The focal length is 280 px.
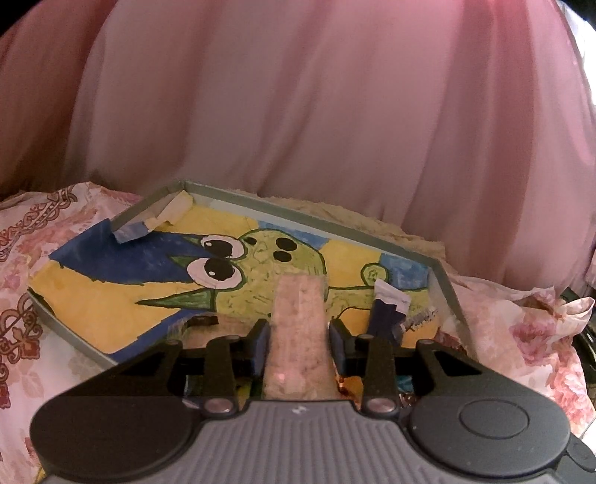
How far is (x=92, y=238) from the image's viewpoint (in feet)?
0.65

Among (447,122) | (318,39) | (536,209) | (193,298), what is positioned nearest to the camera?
(193,298)

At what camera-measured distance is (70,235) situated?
209 millimetres

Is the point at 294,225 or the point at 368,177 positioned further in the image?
the point at 368,177

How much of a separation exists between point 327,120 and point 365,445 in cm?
40.1

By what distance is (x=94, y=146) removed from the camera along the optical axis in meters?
0.31

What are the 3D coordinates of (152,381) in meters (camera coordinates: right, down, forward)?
(-0.041, 0.034, 0.064)

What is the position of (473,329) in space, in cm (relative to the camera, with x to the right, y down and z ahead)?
(18.2, 7.4, 24.3)

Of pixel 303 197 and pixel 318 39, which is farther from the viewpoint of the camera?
pixel 303 197

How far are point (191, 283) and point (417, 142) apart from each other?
0.36 m

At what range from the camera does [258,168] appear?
0.42m

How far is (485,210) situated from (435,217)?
96 millimetres

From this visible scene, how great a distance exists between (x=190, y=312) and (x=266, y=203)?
0.581 feet

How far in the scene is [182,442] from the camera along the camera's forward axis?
0.04 meters

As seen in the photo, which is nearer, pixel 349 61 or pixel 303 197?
pixel 349 61

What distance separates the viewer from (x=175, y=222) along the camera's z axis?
0.992 ft

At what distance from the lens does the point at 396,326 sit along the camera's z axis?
0.775 ft

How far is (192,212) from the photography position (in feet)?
1.07

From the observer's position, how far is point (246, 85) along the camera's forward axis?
13.92 inches

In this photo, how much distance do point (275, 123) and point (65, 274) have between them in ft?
1.13

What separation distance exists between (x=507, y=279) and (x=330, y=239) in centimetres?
27.9

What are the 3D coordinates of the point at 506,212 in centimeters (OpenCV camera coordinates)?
(30.5, -6.8, 32.2)

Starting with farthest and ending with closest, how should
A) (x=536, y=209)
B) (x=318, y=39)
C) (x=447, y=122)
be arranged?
(x=447, y=122) > (x=318, y=39) > (x=536, y=209)
